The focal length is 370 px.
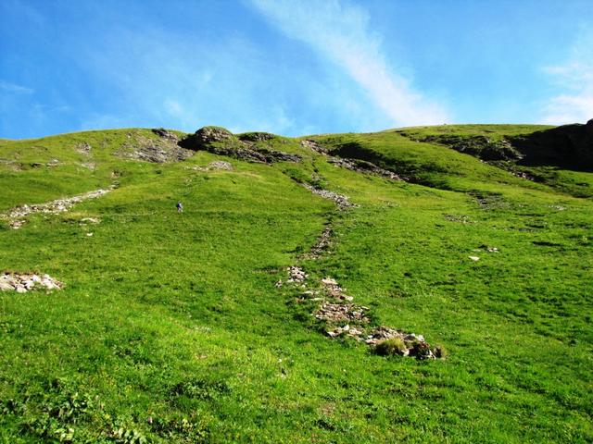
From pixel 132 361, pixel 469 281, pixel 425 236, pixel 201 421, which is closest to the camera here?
pixel 201 421

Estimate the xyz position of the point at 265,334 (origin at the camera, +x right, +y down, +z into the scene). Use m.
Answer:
(-1.95, 7.05, 23.45)

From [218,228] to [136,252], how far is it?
1330 centimetres

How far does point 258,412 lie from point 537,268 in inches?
1235

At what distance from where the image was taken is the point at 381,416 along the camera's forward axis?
1476 centimetres

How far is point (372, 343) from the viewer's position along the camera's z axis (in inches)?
881

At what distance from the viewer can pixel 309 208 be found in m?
65.3

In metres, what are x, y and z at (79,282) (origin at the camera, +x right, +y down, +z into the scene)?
(-16.72, 4.67, 28.80)

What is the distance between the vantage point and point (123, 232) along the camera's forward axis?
4688 centimetres

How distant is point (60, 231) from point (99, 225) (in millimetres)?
4653

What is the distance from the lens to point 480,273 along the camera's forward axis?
3409cm

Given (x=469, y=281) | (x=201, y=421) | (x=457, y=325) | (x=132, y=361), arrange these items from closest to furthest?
1. (x=201, y=421)
2. (x=132, y=361)
3. (x=457, y=325)
4. (x=469, y=281)

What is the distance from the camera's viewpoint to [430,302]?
1140 inches

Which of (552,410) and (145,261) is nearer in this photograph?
(552,410)

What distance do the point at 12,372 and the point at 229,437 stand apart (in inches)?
314

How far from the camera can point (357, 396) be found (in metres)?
16.4

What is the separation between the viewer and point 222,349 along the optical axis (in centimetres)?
1912

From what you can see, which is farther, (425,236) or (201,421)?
(425,236)

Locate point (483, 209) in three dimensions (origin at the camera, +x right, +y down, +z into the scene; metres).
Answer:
(30.60, -2.05, 61.34)

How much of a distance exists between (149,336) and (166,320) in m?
3.94

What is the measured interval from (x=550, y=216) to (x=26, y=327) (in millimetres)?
60303

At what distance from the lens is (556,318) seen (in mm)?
25656
